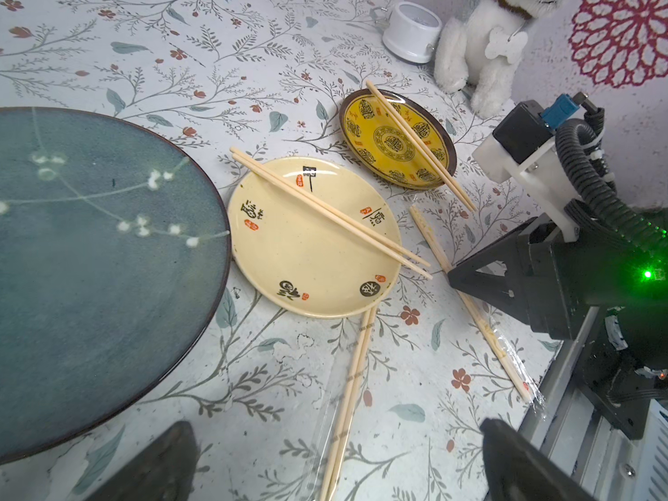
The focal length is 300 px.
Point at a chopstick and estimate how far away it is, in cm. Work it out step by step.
Position in the image: (396, 116)
Edge pixels: (366, 81), (475, 211)
Apparent size = sqrt((475 - 366)^2 + (211 - 81)^2) = 170 px
True size: about 19.5 cm
Depth = focal length * true size / apparent size = 300 * 19.5 / 170 = 34.4 cm
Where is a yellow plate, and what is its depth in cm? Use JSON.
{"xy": [303, 260], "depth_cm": 24.7}
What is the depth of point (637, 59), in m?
0.45
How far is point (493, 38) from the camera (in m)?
0.41
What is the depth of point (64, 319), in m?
0.17
